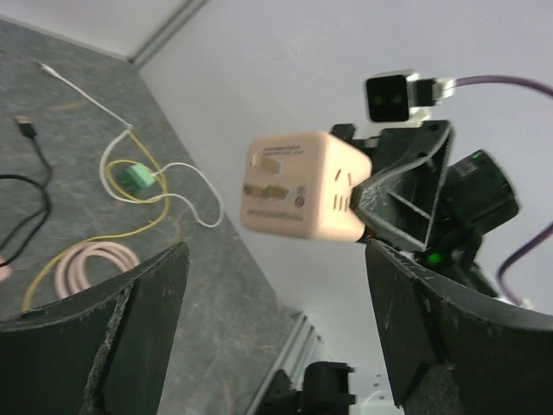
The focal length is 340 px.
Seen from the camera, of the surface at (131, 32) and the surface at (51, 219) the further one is the surface at (131, 32).
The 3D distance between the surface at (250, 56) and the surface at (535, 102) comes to 22 inches.
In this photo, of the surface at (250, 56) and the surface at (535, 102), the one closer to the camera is the surface at (535, 102).
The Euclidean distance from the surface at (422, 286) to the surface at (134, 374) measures 3 inches.
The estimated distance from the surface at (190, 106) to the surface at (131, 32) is 8 inches.
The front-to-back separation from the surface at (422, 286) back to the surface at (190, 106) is 28 inches.
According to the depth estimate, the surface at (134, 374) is 4 inches from the camera.
